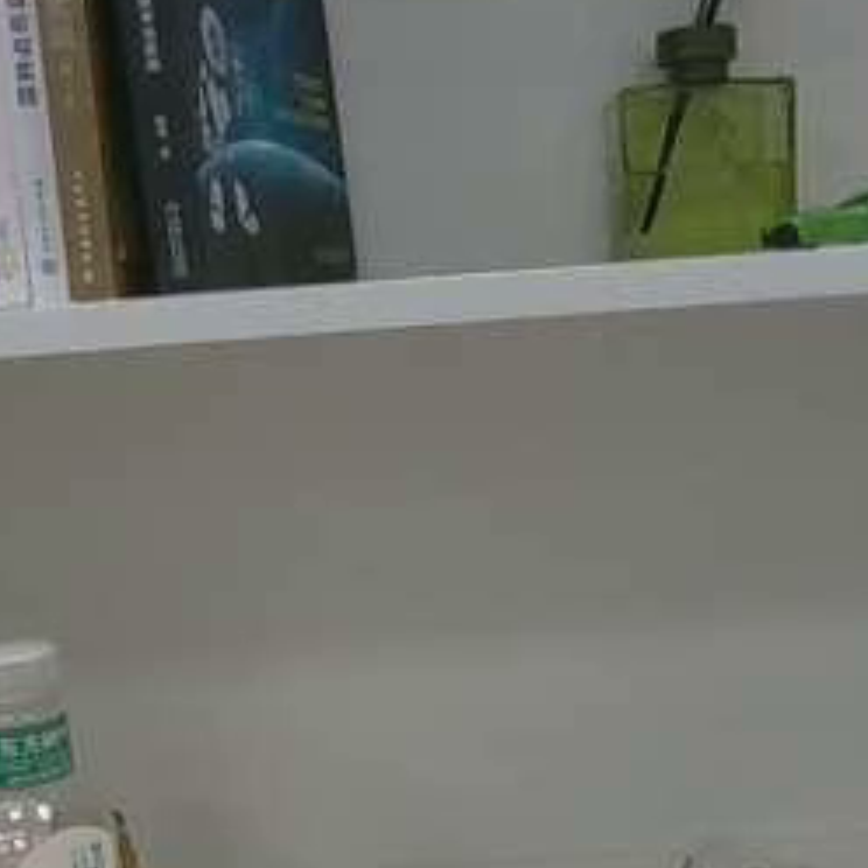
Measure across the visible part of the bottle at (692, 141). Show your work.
Real size ~ 9.0 cm
Edge pixels: (617, 141), (796, 141)
Size in pixels = 796 - 617 = 179 px
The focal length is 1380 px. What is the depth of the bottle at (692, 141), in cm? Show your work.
Distance from the camera = focal length * real size / size in pixels = 1380 * 9.0 / 179 = 69.4 cm
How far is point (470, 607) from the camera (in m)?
0.79
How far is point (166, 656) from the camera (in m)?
0.79
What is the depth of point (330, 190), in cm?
70.3
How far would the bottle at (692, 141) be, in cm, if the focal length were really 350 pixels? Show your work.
Distance from the camera = focal length * real size / size in pixels = 350 * 9.0 / 179 = 17.6 cm
